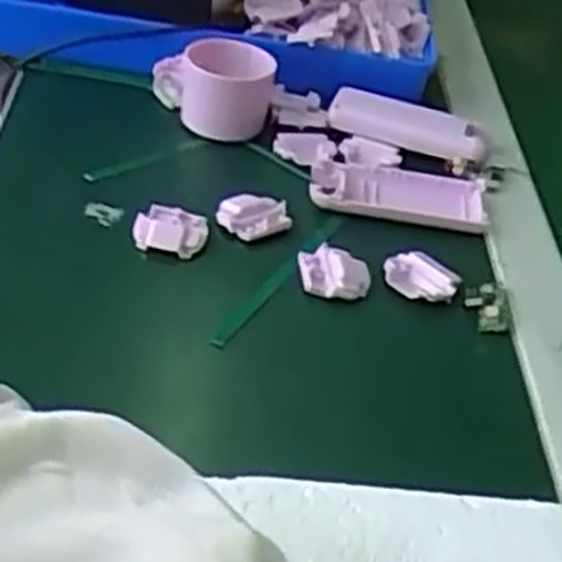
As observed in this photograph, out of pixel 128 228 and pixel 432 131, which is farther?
pixel 432 131

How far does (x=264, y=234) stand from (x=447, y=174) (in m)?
0.133

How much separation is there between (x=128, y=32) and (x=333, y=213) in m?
0.192

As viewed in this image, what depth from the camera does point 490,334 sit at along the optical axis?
1.655 ft

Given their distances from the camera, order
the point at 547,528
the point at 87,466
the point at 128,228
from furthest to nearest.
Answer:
the point at 128,228, the point at 547,528, the point at 87,466

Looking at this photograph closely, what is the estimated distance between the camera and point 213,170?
0.592 metres

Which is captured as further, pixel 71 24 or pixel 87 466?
pixel 71 24

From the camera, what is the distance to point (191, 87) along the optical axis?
0.608 m

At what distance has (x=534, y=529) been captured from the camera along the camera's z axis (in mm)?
389

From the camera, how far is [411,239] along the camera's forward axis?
549 millimetres

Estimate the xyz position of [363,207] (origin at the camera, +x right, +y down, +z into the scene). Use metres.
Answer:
(0.048, -0.043, 0.563)

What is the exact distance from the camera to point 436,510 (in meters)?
0.392

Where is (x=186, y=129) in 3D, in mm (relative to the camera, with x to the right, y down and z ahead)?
(-60, -96, 619)

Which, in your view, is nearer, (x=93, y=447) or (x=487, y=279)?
(x=93, y=447)

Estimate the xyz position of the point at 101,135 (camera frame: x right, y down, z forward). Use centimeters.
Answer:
(-11.3, -9.1, 60.8)

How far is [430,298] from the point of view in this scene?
1.690 feet

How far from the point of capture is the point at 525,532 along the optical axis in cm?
38.6

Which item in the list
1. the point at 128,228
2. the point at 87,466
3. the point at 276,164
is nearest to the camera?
the point at 87,466

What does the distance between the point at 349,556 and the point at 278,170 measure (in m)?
0.289

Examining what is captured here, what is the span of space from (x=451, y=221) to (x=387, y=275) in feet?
0.242

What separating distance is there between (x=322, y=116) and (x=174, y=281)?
0.172 metres

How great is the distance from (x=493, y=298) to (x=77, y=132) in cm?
27.7

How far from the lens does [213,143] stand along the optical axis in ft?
2.000
